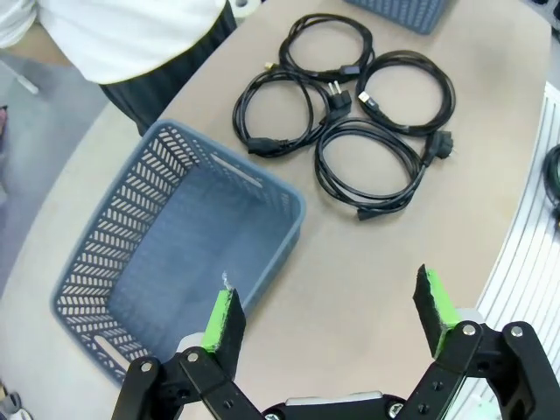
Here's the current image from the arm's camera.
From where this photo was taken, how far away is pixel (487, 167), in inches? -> About 17.1 inches.
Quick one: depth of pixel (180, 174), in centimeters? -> About 46.6 centimeters.
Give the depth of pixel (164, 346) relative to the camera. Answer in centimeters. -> About 42.6 centimeters.
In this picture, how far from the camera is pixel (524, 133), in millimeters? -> About 439 millimeters.
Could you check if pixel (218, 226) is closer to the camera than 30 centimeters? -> No.
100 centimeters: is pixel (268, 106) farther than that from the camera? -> No.
